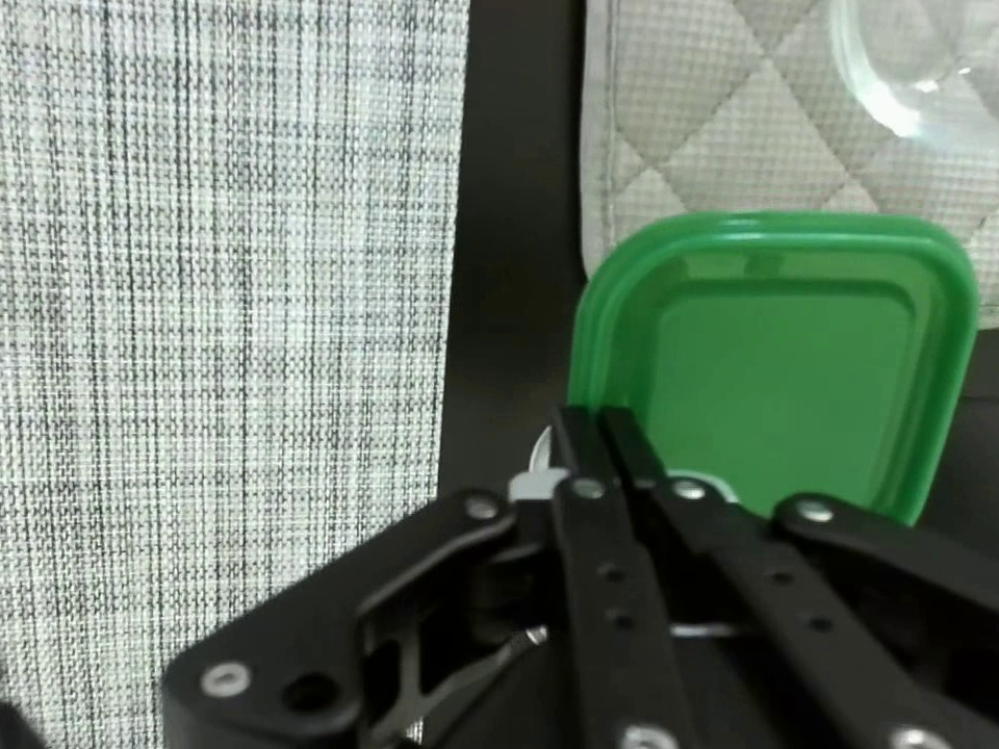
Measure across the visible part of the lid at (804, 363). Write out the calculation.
Actual span ≈ 8.4 cm
Edge pixels: (572, 350), (965, 372)
Span in pixels = sqrt((965 - 572)^2 + (372 - 350)^2) = 394 px
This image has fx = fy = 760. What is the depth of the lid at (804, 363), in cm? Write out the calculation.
Depth = focal length * actual span / span in pixels = 760 * 8.4 / 394 = 16.2 cm
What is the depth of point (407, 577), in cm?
10.3
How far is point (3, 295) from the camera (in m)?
0.226
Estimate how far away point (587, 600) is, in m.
0.092
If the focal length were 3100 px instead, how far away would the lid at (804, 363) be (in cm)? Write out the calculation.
Depth = focal length * actual span / span in pixels = 3100 * 8.4 / 394 = 66.1 cm
